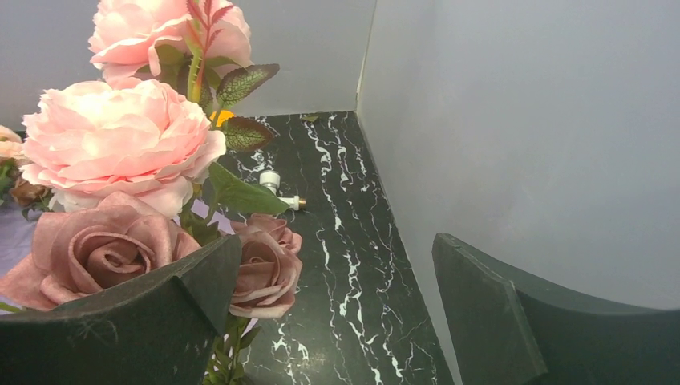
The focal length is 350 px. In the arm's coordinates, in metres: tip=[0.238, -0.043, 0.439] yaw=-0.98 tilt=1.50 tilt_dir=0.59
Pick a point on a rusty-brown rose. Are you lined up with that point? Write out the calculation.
Rusty-brown rose: at (100, 245)
Spot straight below the gripper: (298, 383)
Error right in the image ≈ -0.077 m
Error up in the image ≈ -0.022 m (measured in the arm's xy plane; from this camera angle, the point appears above the landing spot)
Image right, in the arm's axes = (cos(yaw), sin(yaw)) = (cos(-0.98), sin(-0.98)) = (0.557, -0.830)
Image up, in the arm's axes = (-sin(yaw), cos(yaw)) = (0.830, 0.557)
Move = error right × image right + error up × image up = -0.077 × (0.557, -0.830) + (-0.022) × (0.830, 0.557) = (-0.061, 0.052) m
Target = tip + move = (0.238, -0.043) + (-0.061, 0.052) = (0.177, 0.009) m
Distance to move = √((-0.061)² + 0.052²) = 0.080 m
Lined up (within 0.02 m)? 0.080 ≥ 0.02, so no
